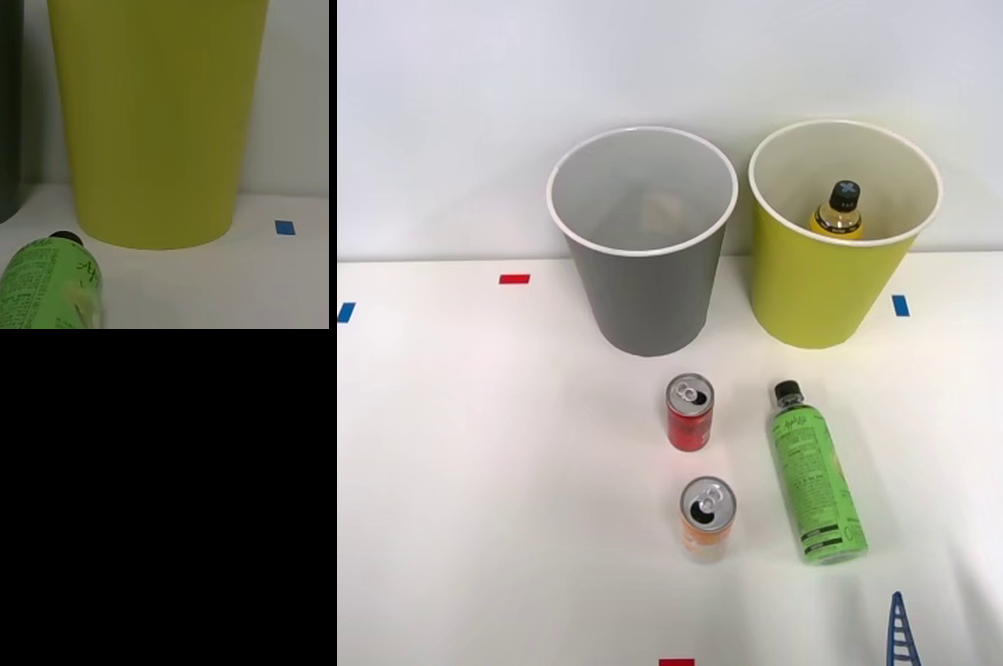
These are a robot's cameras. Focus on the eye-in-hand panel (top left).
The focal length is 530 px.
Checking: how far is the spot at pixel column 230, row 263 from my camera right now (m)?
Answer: approx. 0.455m
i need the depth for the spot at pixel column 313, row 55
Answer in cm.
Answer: approx. 59.4cm
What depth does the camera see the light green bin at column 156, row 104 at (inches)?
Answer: approx. 17.0in
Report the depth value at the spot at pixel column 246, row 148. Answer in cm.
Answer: approx. 63.1cm
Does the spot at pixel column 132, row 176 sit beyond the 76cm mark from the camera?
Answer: no
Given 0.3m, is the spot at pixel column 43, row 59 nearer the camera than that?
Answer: no
